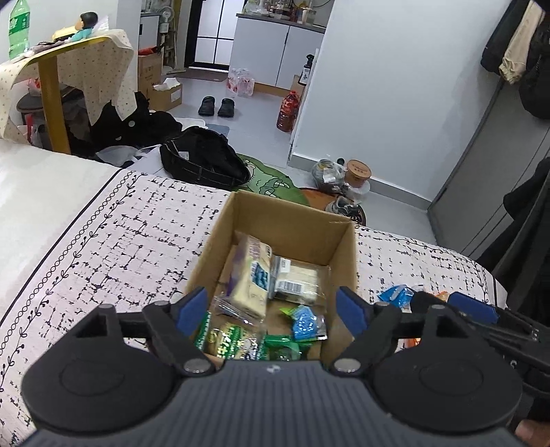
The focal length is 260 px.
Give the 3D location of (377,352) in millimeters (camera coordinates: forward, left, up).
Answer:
(64, -31, -36)

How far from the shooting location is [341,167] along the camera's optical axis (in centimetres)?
124.9

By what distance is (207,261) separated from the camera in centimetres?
24.8

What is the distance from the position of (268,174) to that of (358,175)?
45.1 centimetres

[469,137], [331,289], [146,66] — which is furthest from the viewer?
[146,66]

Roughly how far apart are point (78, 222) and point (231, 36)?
2829mm

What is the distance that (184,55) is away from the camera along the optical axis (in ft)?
7.751

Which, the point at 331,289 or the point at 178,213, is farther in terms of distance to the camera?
the point at 178,213

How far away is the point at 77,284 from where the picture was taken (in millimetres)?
268

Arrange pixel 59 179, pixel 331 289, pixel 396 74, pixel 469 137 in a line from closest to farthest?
pixel 331 289
pixel 59 179
pixel 396 74
pixel 469 137

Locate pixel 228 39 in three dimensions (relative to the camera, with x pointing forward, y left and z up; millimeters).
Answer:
(2234, 491, 2115)

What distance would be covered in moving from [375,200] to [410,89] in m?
0.645

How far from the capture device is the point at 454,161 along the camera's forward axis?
1.151 m

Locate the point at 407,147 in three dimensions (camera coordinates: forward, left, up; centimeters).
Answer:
(118.4, -72.2, 44.0)

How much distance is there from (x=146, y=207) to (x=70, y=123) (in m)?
1.261

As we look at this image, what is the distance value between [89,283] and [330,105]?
4.012 feet

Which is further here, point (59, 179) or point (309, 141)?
point (309, 141)

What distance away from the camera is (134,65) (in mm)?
1215

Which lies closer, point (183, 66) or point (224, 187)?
point (224, 187)

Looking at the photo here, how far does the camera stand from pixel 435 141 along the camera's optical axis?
1.113 m

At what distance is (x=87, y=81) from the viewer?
73.8cm

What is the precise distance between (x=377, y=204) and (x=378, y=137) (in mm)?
372

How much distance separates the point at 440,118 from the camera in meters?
1.018
